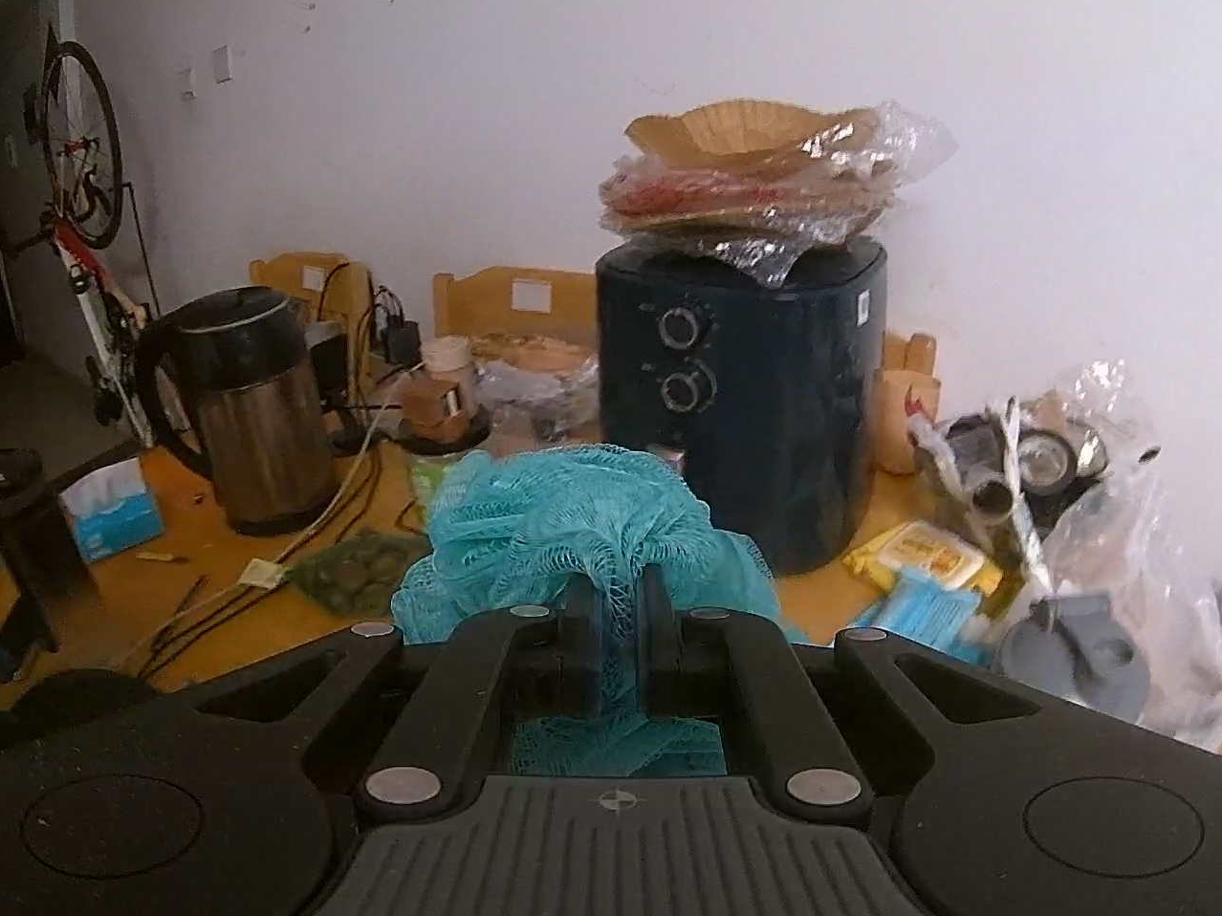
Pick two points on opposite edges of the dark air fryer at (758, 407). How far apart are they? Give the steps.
Actual size ≈ 24.4 cm
Edge pixels: (602, 412), (869, 404)
Size in pixels = sqrt((869 - 602)^2 + (412 - 404)^2) = 267 px
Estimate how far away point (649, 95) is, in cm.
92.9
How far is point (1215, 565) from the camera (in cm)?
70.0
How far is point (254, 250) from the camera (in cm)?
157.3
